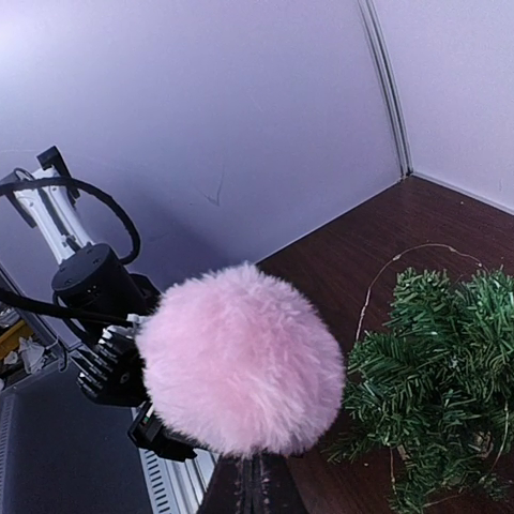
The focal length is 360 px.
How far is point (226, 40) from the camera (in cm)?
65.4
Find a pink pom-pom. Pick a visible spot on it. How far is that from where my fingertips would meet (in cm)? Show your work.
Where the fingertips would meet: at (250, 449), depth ~ 9.2 cm
Pink pom-pom: at (244, 372), depth ~ 8.0 cm
Ahead = object depth - fingertip depth = 8.0 - 9.2 = -1.2 cm
Right of the fingertips ~ -0.2 cm
Down from the fingertips ~ -2.8 cm
Straight-line distance = sqrt(ahead**2 + right**2 + down**2) = sqrt((-1.2)**2 + (-0.2)**2 + (-2.8)**2) = 3.1 cm
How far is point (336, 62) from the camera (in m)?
0.755
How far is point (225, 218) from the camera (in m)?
0.821
